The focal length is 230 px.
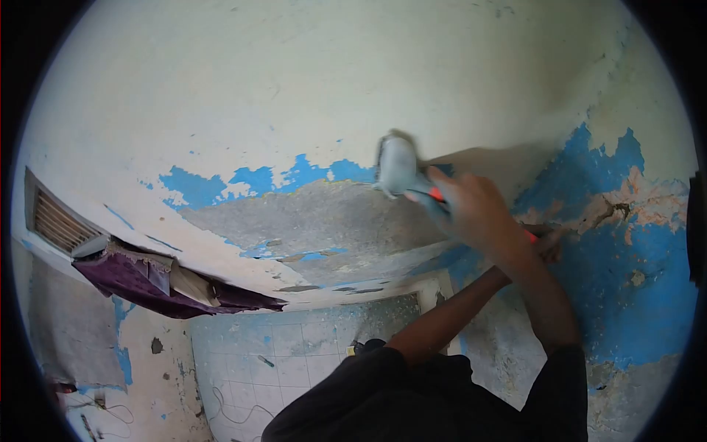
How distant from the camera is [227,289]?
0.770m

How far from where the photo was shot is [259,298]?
98.9cm

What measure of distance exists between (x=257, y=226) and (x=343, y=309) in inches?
67.18

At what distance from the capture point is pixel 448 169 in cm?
28.1

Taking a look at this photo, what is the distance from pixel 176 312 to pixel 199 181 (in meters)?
1.166

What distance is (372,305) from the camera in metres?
1.916

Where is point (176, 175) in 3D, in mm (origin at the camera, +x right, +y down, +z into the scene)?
(-218, -65, 200)

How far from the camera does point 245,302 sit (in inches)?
37.28

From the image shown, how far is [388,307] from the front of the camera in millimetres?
1868

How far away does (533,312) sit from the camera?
0.245m

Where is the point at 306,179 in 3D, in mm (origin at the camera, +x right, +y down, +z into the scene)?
(-64, -60, 266)

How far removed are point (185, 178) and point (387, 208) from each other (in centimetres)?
30.3

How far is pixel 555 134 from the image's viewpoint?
0.698 feet

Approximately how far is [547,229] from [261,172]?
40.9 cm

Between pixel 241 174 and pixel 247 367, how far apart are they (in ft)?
7.335

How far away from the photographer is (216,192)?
9.91 inches

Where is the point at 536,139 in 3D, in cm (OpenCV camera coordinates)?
(25.5, -12.8, 23.1)

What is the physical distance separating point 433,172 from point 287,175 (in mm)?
170
